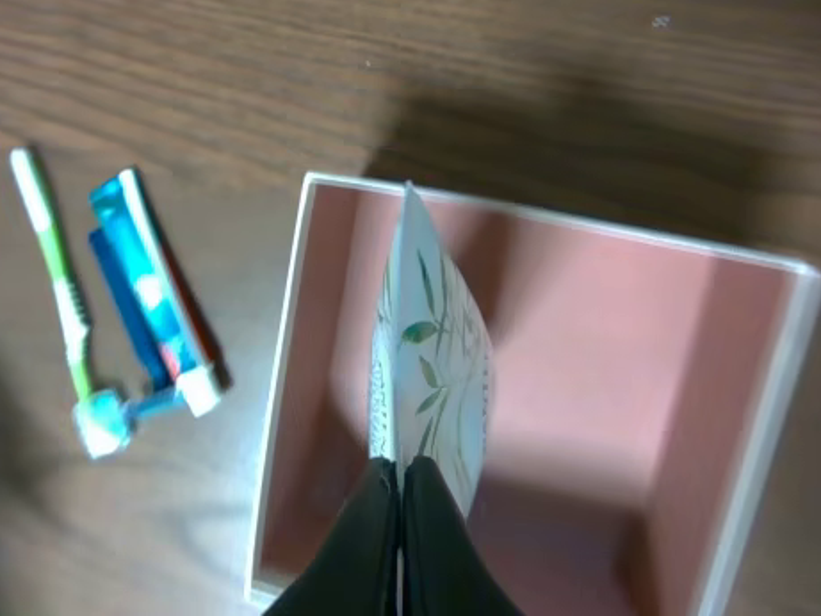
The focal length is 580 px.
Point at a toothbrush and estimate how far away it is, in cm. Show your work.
Position in the image: (27, 170)
Edge pixels: (22, 148), (92, 393)
Span in the image = sqrt((92 - 22)^2 + (393 - 148)^2) = 255 px
True span: about 15.3 cm
Depth = focal length * true span / span in the image = 580 * 15.3 / 255 = 34.8 cm
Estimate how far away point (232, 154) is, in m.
0.32
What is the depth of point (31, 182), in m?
0.34
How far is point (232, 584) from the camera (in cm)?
36.6
